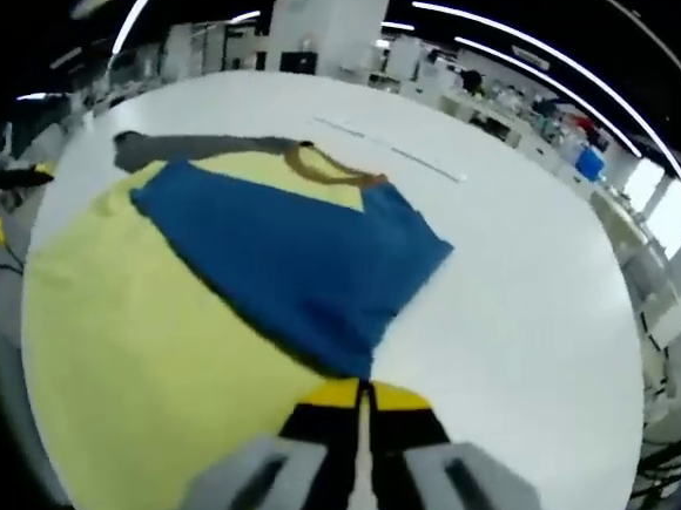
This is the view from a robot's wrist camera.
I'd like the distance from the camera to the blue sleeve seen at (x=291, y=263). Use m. 0.168 m
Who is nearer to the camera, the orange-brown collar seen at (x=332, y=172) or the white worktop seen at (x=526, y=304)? the white worktop
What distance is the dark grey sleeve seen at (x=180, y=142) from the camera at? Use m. 0.313 m
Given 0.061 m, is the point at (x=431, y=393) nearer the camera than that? no
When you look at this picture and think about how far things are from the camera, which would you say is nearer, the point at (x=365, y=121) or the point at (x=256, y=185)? the point at (x=256, y=185)
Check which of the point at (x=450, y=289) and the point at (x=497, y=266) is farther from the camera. the point at (x=497, y=266)
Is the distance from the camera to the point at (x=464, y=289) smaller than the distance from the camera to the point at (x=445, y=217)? yes
